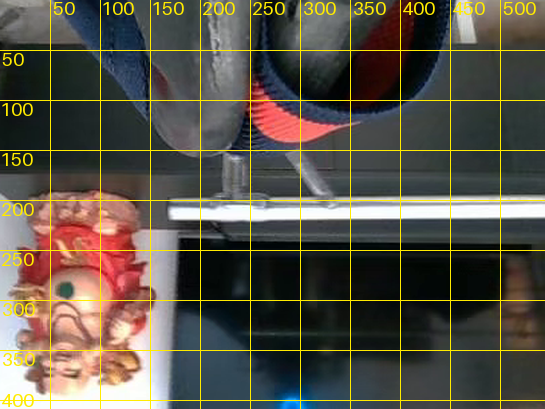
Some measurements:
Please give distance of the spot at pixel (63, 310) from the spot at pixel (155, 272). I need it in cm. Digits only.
31
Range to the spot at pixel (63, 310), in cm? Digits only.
116
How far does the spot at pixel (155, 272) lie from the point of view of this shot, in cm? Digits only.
143
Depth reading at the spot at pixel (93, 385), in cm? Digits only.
132
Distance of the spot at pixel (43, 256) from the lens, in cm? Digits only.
123
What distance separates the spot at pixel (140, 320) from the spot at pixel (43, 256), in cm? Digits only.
28
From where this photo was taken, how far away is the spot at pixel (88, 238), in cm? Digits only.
120
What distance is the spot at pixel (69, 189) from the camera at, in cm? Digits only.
119
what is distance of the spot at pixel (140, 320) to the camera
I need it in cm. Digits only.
120
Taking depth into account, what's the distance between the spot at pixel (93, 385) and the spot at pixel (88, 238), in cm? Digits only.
39
